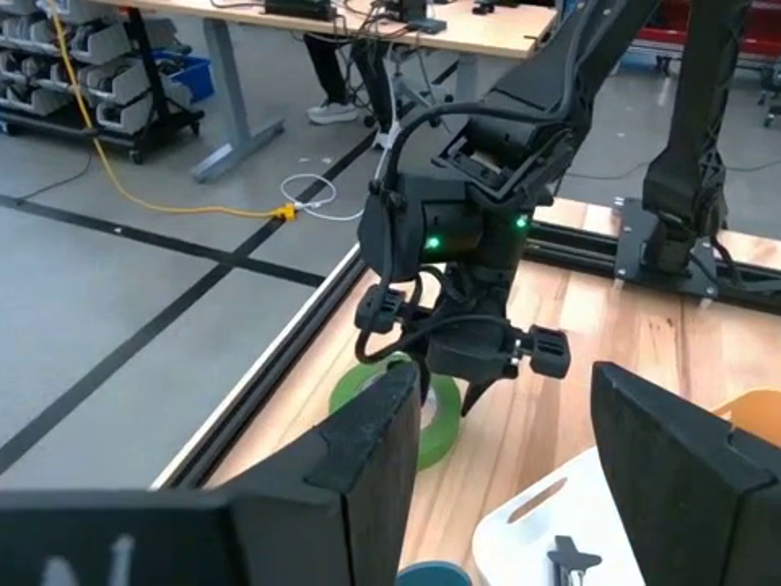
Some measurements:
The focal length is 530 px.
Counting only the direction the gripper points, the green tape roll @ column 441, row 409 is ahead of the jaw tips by 13 in.
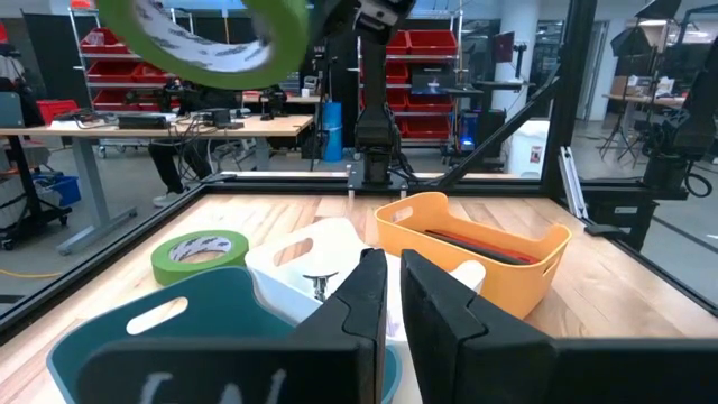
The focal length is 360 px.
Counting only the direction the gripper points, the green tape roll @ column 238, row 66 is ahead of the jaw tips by 7 in.
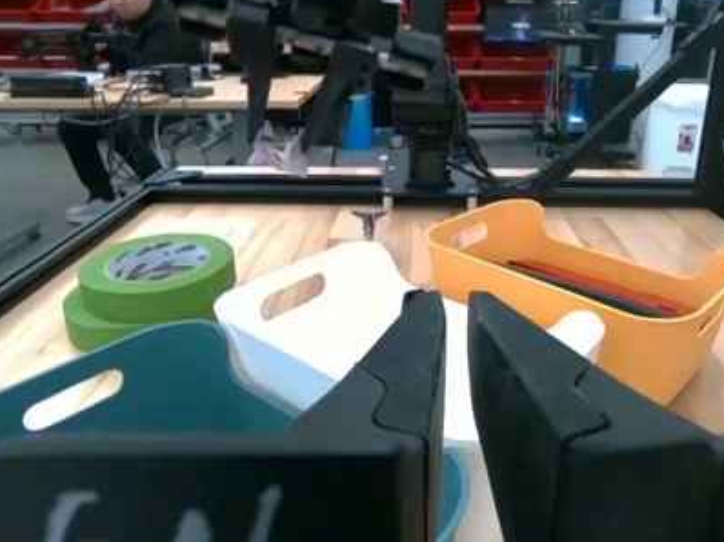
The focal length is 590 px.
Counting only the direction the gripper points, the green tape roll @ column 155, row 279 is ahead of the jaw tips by 12 in.
